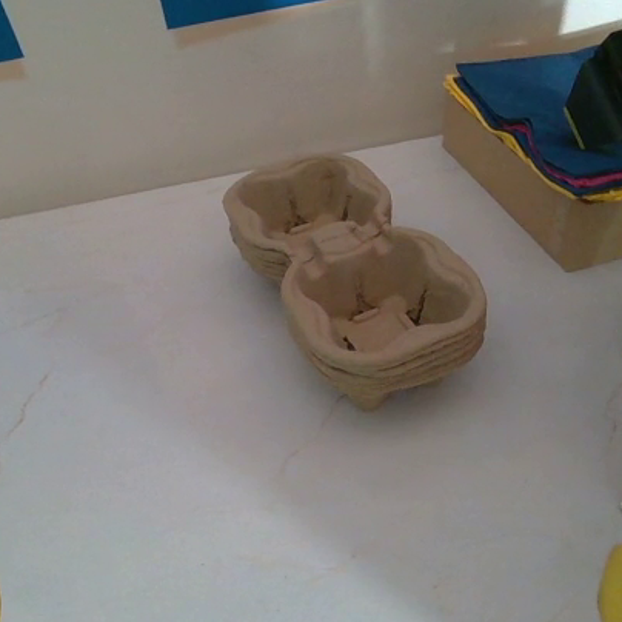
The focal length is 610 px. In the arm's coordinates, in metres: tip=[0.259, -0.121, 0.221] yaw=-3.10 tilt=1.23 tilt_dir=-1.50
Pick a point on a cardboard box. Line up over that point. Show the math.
Cardboard box: at (584, 234)
Where the gripper would land: below the picture
Offset right in the picture: about 0.189 m
Offset up in the picture: about 0.306 m
Picture right, in the arm's axes = (cos(yaw), sin(yaw)) = (cos(-3.10), sin(-3.10)) = (-0.999, -0.042)
Picture up, in the arm's axes = (-sin(yaw), cos(yaw)) = (0.042, -0.999)
Move = offset right * picture right + offset up * picture up = 0.189 * (-0.999, -0.042) + 0.306 * (0.042, -0.999) = (-0.176, -0.314) m
New position = tip + move = (0.259, -0.121) + (-0.176, -0.314) = (0.083, -0.435) m
Length of the move = sqrt((-0.176)^2 + (-0.314)^2) = 0.360 m
Lined up already (within 0.02 m)? 0.360 >= 0.02, so no
